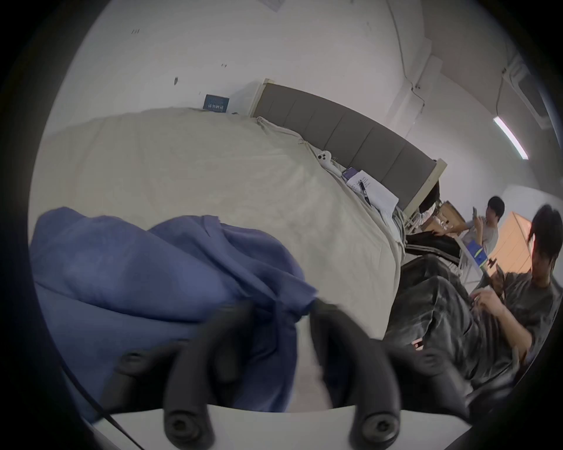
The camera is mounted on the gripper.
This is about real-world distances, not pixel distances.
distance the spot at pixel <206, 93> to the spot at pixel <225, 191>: 0.971 m
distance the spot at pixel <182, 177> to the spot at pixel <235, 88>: 1.050 m
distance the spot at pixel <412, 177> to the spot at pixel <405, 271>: 0.402 m
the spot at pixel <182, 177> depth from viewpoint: 0.249 m
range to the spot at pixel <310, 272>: 0.220 m
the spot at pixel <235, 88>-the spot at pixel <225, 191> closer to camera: the spot at pixel <225, 191>
